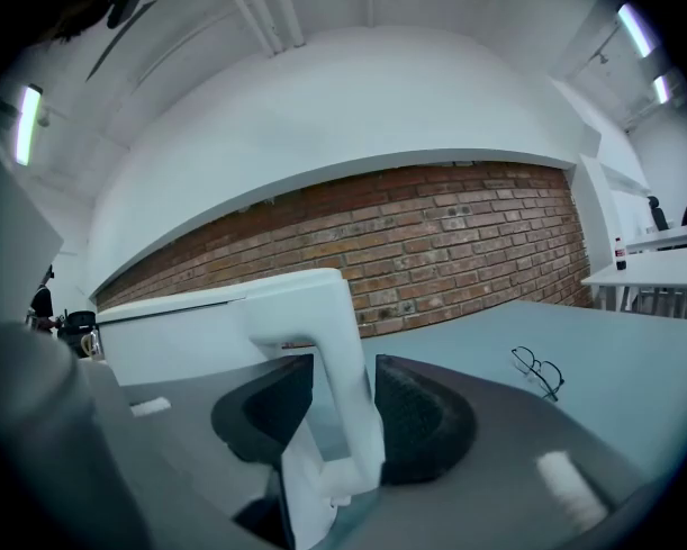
If I drew a straight line from point (x=475, y=324) to point (x=359, y=215), how long would it be, in millimetres? Reply in plain English.
Answer: roughly 613mm
Need depth of point (x=481, y=342) from the camera. Give it in millimetres. Reply in plain English.
Answer: I'd estimate 375mm.
How far back from the lens is point (x=359, y=215), in millimetres? Reply in plain English.
Answer: The camera is 693mm from point (x=359, y=215).
Can you tell how much farther the camera is from point (x=387, y=252) than from point (x=475, y=324), in millimetres? Reply in plain English.
Answer: Point (x=387, y=252) sits 178mm further back.
At what distance from the camera does point (x=409, y=226) appear, in millimetres? Reply in plain English.
Answer: 667mm, roughly.
Is point (x=250, y=279) farther from the camera than point (x=432, y=315), or is it the other way around? Reply in plain English.
Answer: It would be point (x=250, y=279).
Distance of point (x=432, y=315) relative to point (x=409, y=226), in millimetres? Reply in plain English.
Answer: Just about 380mm.
